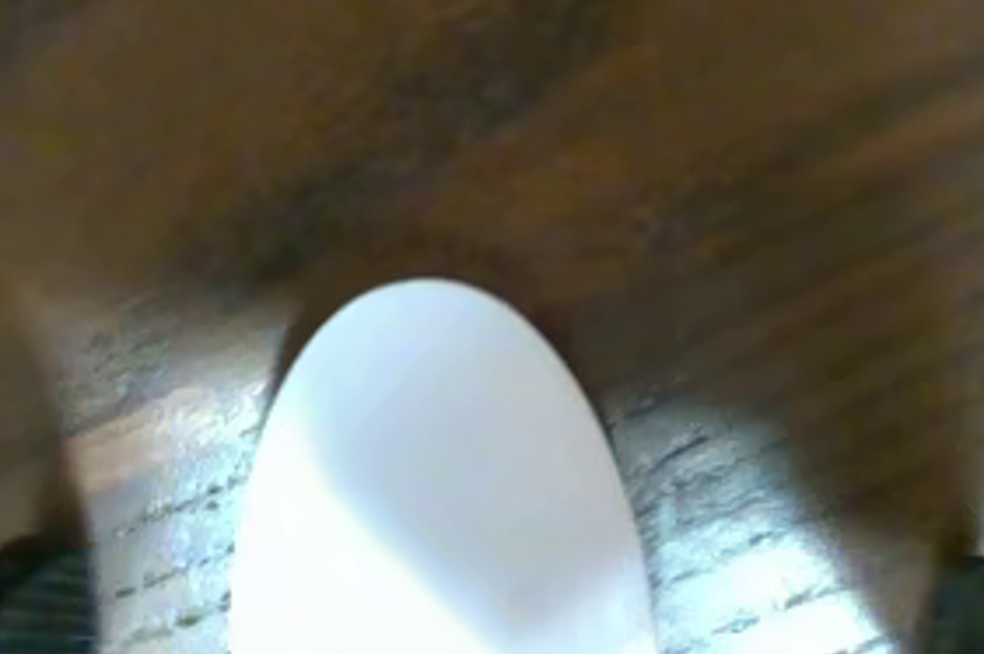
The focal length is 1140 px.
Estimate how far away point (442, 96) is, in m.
0.082
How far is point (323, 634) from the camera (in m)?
0.089
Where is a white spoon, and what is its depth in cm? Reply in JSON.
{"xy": [442, 631], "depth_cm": 8.8}
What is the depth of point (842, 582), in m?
0.095
